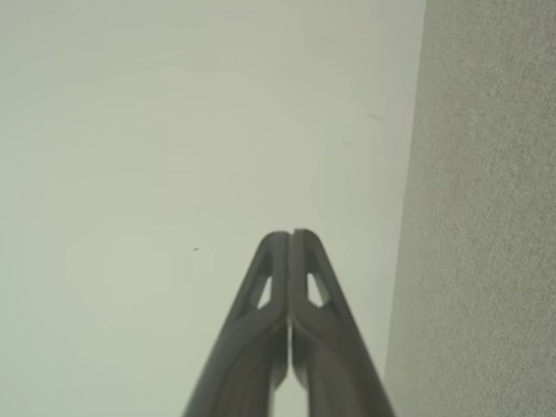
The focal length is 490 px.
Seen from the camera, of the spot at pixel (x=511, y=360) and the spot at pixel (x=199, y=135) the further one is the spot at pixel (x=199, y=135).
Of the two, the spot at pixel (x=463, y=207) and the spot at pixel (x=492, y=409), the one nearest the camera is the spot at pixel (x=492, y=409).
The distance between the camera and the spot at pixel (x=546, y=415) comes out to 20.9 centimetres.
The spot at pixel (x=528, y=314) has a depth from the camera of 22.3 centimetres.
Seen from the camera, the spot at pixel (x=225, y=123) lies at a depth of 53.0 centimetres.
